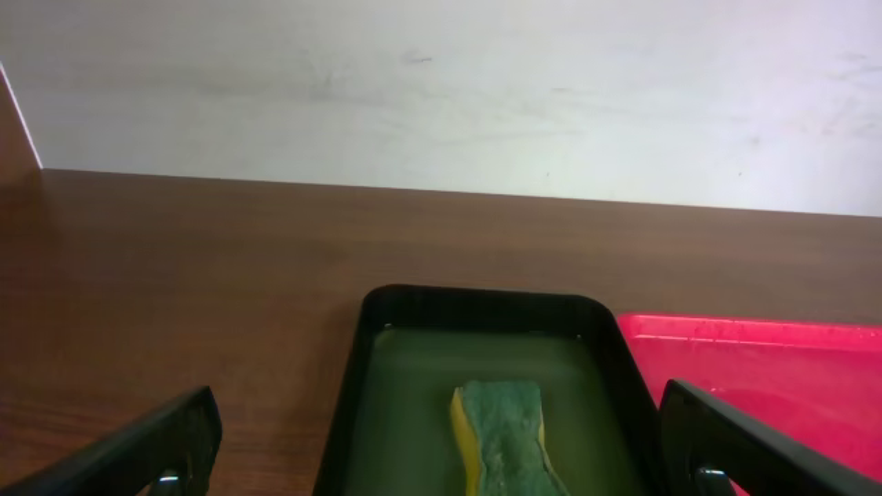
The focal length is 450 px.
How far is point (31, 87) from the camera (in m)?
0.558
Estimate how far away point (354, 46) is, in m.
0.531
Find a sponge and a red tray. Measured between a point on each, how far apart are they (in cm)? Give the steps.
Sponge: at (494, 407), depth: about 26.7 cm
Red tray: at (794, 371), depth: about 35.0 cm
Offset across the image: about 24.8 cm
Depth offset = 35.0 - 26.7 = 8.3 cm
Total distance = sqrt(offset across the image^2 + depth offset^2) = sqrt(24.8^2 + 8.3^2) = 26.2 cm
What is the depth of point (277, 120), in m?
0.577
